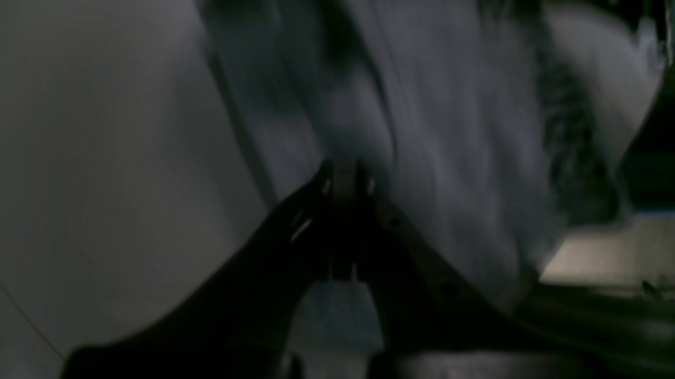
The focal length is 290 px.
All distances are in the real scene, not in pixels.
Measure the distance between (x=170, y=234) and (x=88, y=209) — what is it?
4.0cm

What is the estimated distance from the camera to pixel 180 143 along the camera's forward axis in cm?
16.0

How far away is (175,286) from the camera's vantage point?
0.510ft

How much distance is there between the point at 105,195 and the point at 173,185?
0.105ft

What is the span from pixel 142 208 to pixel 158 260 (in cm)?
2.9

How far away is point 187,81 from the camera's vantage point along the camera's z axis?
0.163 metres

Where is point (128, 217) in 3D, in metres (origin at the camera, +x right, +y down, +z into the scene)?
(-0.113, 0.013, 0.150)

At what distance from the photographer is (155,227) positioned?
15.3 cm

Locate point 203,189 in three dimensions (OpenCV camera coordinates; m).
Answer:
(-0.079, -0.002, 0.162)

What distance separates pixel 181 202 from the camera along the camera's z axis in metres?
0.158

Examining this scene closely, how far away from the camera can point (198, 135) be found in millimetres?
163

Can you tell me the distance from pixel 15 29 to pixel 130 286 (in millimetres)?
141

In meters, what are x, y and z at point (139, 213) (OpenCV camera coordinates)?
(-0.108, 0.011, 0.151)

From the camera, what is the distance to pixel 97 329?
14.3 cm

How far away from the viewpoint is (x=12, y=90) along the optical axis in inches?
5.37

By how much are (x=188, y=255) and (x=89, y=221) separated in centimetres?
5.0

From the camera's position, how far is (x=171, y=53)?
16.2cm

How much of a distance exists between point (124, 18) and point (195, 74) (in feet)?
0.150
